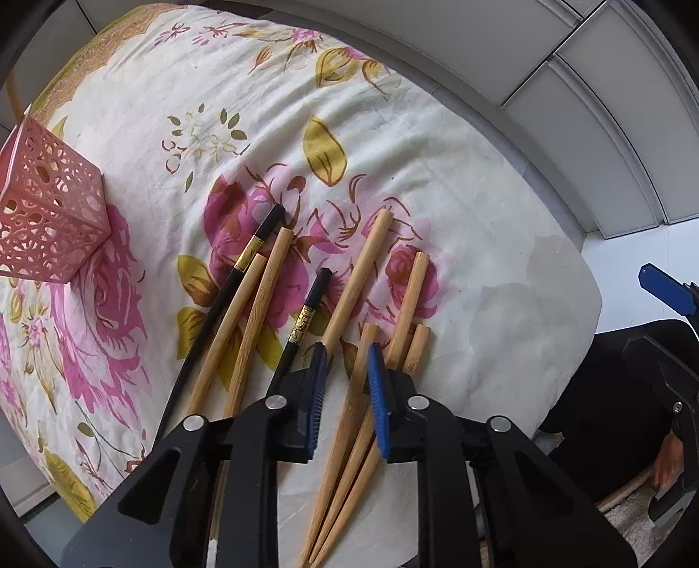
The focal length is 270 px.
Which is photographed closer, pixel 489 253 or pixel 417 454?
pixel 417 454

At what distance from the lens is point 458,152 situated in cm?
15.3

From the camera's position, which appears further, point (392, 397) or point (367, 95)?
point (367, 95)

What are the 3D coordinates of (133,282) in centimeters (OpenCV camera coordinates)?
(-13.5, -0.2, 12.9)

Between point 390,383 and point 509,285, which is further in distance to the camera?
point 509,285

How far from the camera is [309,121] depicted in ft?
0.47

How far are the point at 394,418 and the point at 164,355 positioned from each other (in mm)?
135

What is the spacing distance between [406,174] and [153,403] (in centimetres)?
21.2

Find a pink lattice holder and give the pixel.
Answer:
(48, 218)

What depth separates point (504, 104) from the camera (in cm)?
40.6

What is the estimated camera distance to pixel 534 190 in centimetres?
52.3

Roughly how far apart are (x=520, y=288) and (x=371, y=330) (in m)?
0.10

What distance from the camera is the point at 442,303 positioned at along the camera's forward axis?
146 mm

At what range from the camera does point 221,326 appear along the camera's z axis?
129mm

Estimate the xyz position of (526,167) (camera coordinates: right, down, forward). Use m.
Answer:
(0.445, -0.299, 0.524)

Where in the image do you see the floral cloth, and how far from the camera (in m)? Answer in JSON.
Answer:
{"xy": [271, 109], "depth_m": 0.143}

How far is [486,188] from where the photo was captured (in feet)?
0.50

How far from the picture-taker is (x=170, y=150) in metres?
0.14
